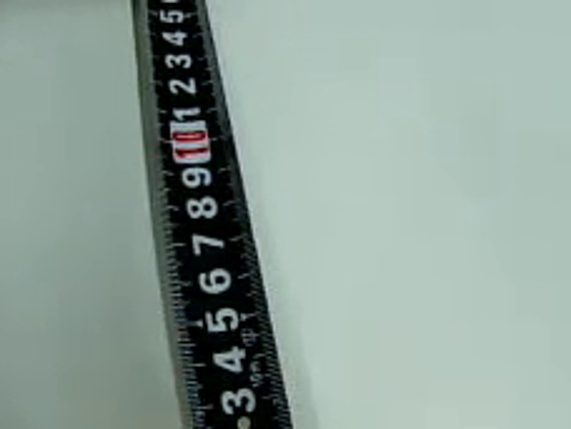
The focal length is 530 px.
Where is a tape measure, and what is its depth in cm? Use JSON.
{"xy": [226, 362], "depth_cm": 11.8}
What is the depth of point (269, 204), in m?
0.151
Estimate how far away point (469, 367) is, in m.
0.137
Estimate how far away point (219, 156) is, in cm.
13.6
